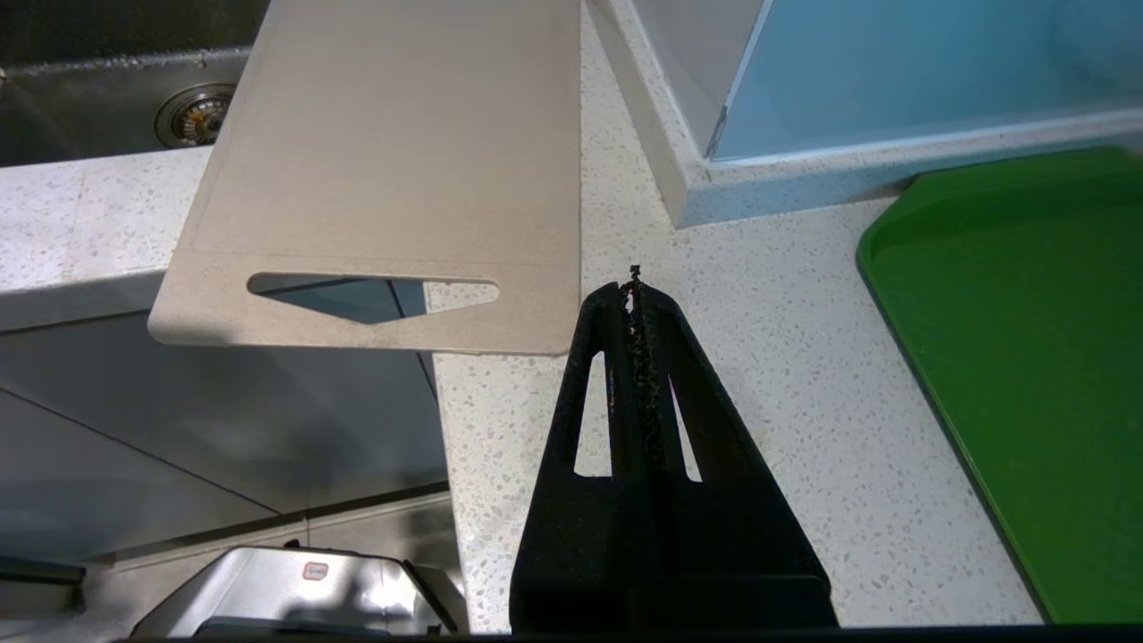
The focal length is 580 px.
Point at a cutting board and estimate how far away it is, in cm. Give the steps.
Location: (395, 166)
Opposite edges: (204, 176), (579, 176)
Size in pixels = 579 - 204 = 375 px
Physical size: about 25.7 cm
Distance from the camera = focal length * physical size / size in pixels = 580 * 25.7 / 375 = 39.7 cm
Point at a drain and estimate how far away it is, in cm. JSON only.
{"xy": [192, 112], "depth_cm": 68.5}
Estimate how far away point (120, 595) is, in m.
1.00
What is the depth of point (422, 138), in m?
0.42
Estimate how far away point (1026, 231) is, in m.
0.45
